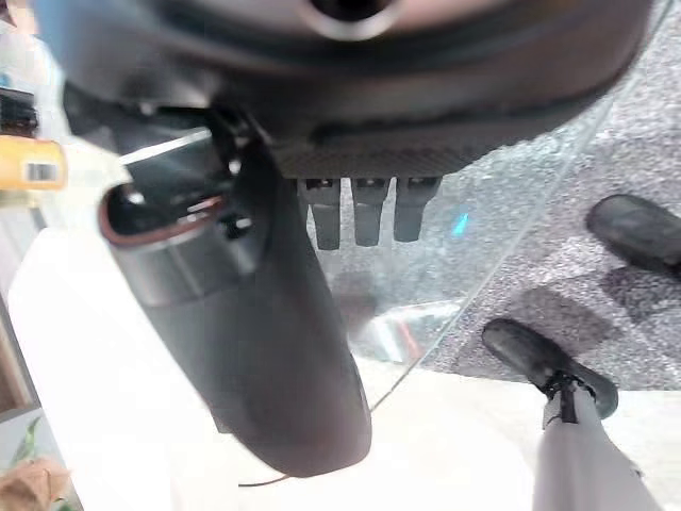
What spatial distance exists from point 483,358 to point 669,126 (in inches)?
16.99

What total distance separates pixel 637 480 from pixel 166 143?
458 millimetres

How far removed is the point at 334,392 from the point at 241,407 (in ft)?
0.086

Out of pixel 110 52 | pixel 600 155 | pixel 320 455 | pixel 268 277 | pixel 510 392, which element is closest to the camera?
pixel 110 52

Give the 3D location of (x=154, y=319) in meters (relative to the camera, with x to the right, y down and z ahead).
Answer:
(-0.040, 0.012, 0.070)

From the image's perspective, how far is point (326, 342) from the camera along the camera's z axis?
0.087 m

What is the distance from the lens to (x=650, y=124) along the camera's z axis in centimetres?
41.7

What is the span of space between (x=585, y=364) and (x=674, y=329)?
0.126 meters

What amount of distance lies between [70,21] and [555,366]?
62.5 cm

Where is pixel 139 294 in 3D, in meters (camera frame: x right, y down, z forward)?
(-0.041, 0.006, 0.066)

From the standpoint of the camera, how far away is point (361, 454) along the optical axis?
4.61 inches

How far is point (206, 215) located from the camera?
5.8 cm

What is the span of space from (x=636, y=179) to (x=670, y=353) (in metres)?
0.263

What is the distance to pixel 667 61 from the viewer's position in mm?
393

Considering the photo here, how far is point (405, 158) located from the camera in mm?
67

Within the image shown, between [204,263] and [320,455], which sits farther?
[320,455]

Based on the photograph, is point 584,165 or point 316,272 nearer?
point 316,272

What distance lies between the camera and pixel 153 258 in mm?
59

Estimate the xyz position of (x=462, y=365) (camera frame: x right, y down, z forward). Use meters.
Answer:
(0.240, 0.191, 0.614)

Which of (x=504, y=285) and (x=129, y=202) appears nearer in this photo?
(x=129, y=202)

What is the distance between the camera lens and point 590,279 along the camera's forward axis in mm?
496

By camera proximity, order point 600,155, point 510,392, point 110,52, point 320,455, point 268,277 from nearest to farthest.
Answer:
point 110,52 → point 268,277 → point 320,455 → point 600,155 → point 510,392

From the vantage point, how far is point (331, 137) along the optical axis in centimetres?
6.1
